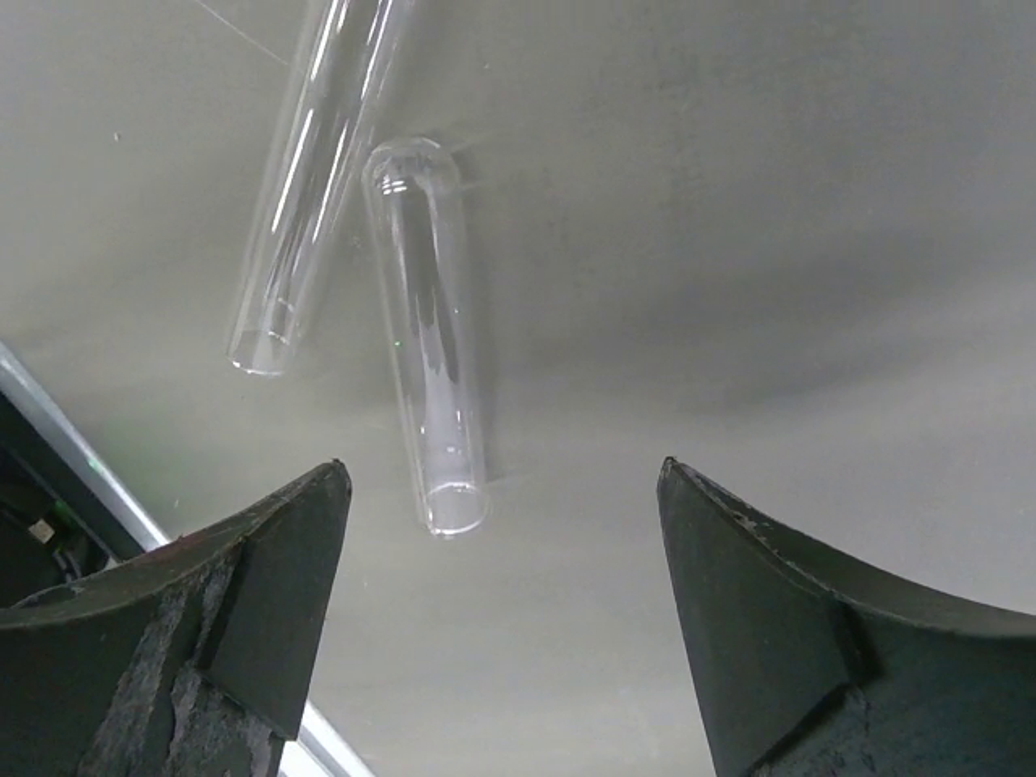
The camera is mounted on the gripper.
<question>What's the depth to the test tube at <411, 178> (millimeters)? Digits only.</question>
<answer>137</answer>
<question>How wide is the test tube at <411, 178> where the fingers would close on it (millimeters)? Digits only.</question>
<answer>21</answer>
